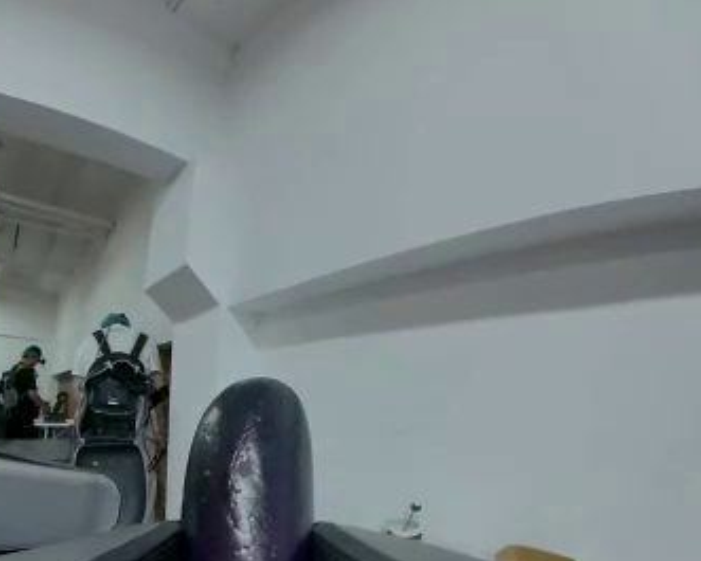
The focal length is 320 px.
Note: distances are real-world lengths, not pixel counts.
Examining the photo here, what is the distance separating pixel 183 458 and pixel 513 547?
4.096 feet

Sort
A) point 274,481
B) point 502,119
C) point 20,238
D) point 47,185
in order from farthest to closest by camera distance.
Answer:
point 20,238 → point 47,185 → point 502,119 → point 274,481

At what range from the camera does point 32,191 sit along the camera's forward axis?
7.787 feet

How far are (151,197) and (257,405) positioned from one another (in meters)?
2.845

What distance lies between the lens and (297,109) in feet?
4.327

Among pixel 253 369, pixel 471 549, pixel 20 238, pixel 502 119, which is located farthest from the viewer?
pixel 20 238

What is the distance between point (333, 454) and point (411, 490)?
0.941ft

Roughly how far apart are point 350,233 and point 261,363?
2.148ft

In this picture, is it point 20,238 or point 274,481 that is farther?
point 20,238

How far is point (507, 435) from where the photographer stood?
0.735 meters

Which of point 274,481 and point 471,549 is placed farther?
point 471,549

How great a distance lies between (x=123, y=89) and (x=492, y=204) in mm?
1565

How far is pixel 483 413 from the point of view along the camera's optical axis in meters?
0.782

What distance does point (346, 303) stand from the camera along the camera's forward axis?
1116mm

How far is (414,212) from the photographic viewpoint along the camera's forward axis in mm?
894

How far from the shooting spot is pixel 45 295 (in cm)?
415.5

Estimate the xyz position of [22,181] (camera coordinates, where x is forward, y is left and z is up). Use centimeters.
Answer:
(219.2, 312.8, 128.2)

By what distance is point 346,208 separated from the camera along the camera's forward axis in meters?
1.025

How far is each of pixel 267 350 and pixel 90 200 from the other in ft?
10.359

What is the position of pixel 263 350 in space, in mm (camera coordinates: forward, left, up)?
(1269, 352, -284)

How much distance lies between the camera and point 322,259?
1.017m

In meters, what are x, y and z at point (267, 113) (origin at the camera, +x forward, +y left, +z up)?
(1.447, 0.338, 0.793)

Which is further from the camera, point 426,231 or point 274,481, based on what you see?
point 426,231
